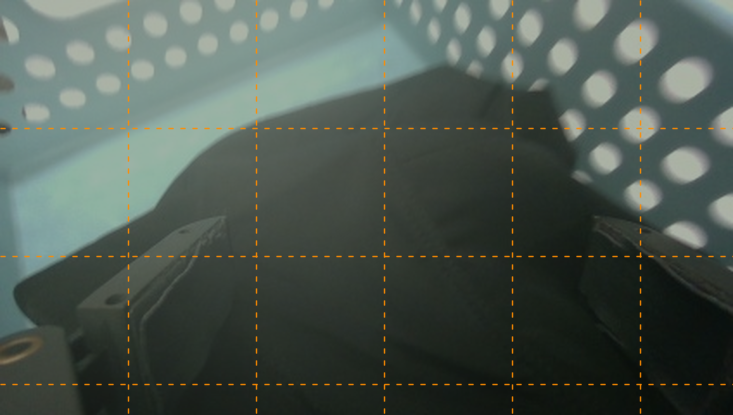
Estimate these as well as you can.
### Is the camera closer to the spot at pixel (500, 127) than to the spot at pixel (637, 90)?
no

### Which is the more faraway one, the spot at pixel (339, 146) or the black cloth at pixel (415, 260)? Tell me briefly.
The spot at pixel (339, 146).

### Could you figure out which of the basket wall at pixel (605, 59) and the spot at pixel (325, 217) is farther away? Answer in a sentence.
My answer is the spot at pixel (325, 217).

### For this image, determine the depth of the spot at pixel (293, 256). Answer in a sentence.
It's about 12.1 centimeters away.

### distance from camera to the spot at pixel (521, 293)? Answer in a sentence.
The spot at pixel (521, 293) sits about 9.9 centimeters away.

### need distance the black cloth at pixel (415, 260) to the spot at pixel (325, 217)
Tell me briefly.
About 3.5 centimeters apart.

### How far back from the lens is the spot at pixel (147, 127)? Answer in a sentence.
That's 17.1 centimeters.

